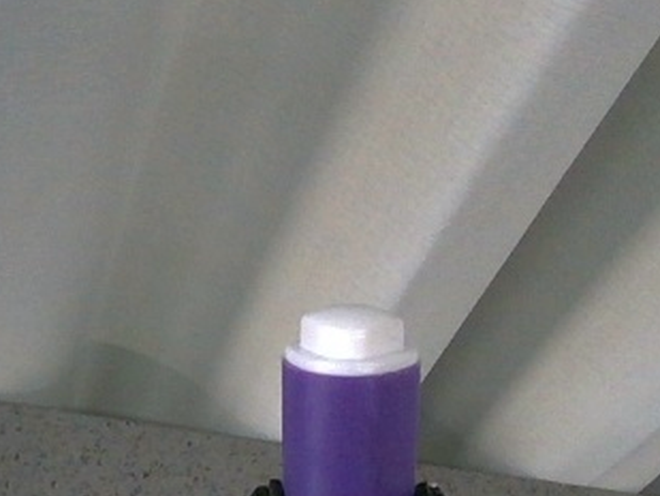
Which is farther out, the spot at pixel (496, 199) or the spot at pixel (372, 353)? the spot at pixel (496, 199)
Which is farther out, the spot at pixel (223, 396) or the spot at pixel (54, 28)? the spot at pixel (223, 396)
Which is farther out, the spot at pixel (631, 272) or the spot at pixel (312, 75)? the spot at pixel (631, 272)
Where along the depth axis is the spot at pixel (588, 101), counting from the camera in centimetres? roughly 28.4 cm
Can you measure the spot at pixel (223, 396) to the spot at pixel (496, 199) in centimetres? roughly 16.3 cm
